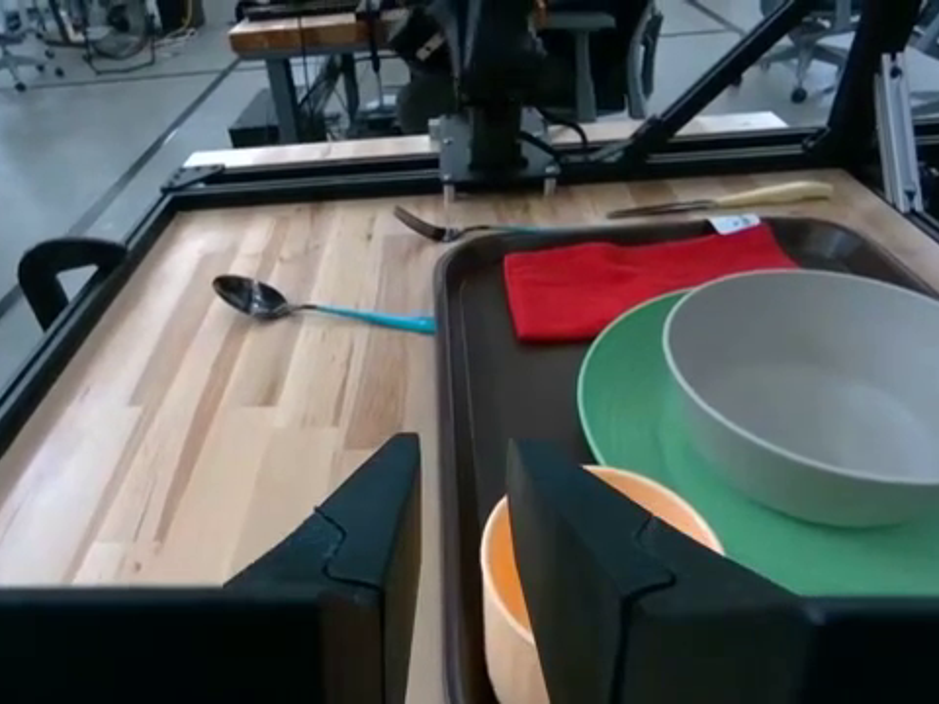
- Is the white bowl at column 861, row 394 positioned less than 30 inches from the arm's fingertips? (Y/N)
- Y
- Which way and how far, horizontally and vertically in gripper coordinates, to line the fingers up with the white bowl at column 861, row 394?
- right by 262 millimetres, down by 96 millimetres
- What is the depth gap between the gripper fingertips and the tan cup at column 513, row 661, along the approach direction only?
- 80 millimetres
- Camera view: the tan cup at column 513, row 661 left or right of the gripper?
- right
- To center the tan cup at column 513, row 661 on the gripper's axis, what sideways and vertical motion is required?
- right by 25 millimetres, down by 125 millimetres
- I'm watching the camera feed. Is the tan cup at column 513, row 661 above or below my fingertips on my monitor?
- below
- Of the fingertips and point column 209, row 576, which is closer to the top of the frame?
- the fingertips
